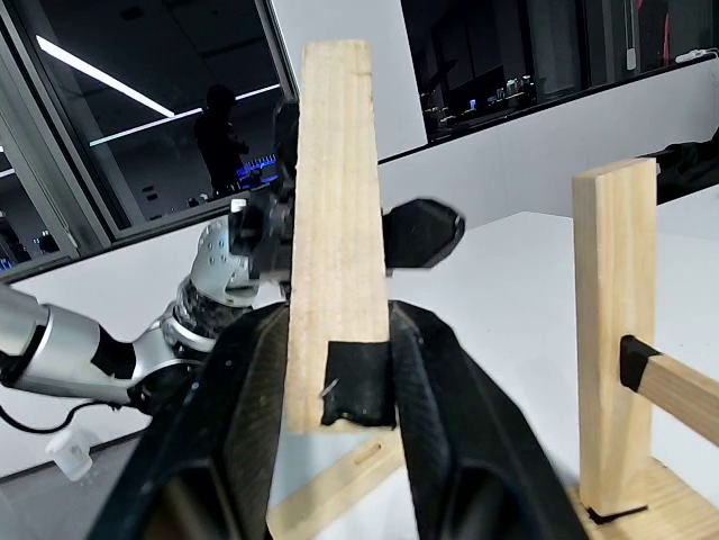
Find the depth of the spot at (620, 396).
That's 0.194 m.
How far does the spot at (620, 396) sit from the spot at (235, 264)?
Looks like 0.272 m.
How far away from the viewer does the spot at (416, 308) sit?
Roughly 0.091 m from the viewpoint.
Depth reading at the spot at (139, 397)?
It's roughly 0.321 m from the lens.
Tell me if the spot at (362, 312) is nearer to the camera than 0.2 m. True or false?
True.
